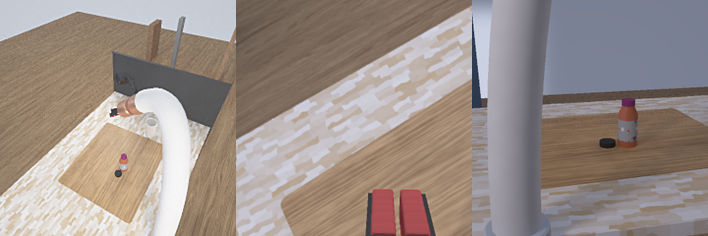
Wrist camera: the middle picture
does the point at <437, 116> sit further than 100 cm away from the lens No.
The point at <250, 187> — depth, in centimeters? It's about 65 cm away.
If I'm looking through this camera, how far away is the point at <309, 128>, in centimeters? Looks like 66 cm.
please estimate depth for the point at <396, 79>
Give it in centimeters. 66 cm from the camera.
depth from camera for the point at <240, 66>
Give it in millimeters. Approximately 2105 mm.
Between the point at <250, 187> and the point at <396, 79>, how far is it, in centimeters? About 36 cm, straight-line.
